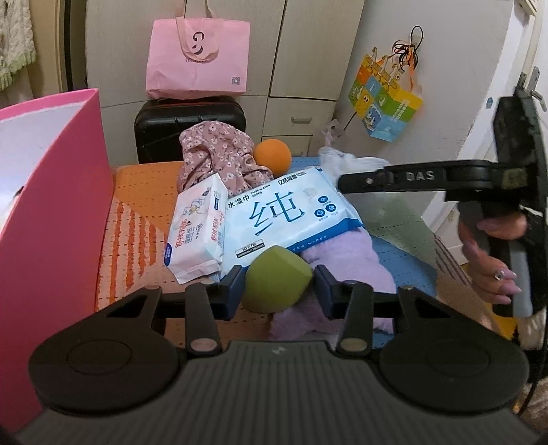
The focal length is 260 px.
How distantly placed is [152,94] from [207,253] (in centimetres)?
70.6

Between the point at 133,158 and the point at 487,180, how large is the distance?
3.533 ft

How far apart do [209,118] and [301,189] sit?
0.603 m

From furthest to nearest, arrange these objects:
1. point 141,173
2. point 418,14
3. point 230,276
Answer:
point 418,14 → point 141,173 → point 230,276

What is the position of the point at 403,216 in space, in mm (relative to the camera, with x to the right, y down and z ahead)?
(159, 7, 293)

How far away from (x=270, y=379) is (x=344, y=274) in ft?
0.431

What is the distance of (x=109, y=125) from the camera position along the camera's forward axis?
2.524 ft

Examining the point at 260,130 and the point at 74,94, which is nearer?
the point at 74,94

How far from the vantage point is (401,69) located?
667mm

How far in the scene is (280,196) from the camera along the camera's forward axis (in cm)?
21.5

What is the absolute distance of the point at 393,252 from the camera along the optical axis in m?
0.242

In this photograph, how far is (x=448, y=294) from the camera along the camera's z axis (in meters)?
0.211

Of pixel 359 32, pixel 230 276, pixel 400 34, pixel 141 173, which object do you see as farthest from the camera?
pixel 359 32

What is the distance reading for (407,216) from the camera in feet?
0.967

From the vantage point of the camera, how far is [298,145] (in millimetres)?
1199

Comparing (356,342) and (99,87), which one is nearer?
(356,342)

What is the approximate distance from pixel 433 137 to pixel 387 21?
0.520m

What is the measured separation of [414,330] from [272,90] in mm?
1031

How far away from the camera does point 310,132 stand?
116.7 centimetres

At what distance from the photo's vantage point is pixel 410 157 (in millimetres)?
752

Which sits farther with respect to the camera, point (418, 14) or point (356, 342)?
point (418, 14)

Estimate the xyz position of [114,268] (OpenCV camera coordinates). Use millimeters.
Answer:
(-129, 46, 171)

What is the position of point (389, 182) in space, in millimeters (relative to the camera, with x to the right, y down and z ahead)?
(80, -21, 170)
